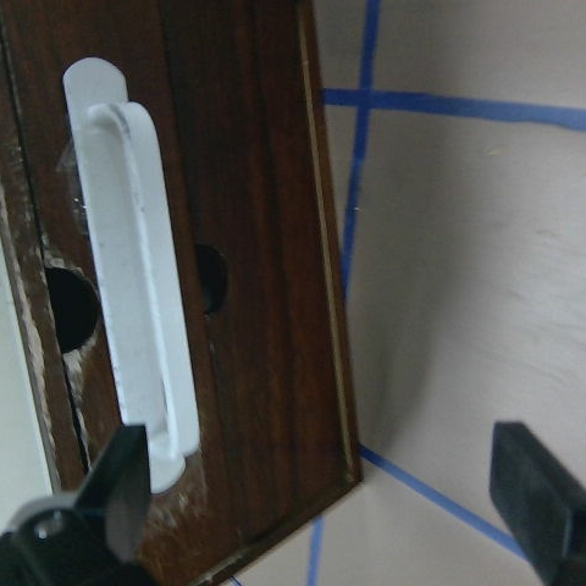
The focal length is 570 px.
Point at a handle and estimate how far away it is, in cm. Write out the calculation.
Pixel: (114, 133)
Endpoints: (101, 60), (173, 483)
Apparent size = √((173 - 101)² + (483 - 60)²) = 429 px
Actual size ≈ 20.6 cm
Depth = focal length · actual size / apparent size = 570 · 20.6 / 429 = 27.4 cm
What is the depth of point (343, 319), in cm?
38.5
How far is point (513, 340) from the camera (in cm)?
31.0
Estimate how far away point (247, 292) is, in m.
0.328
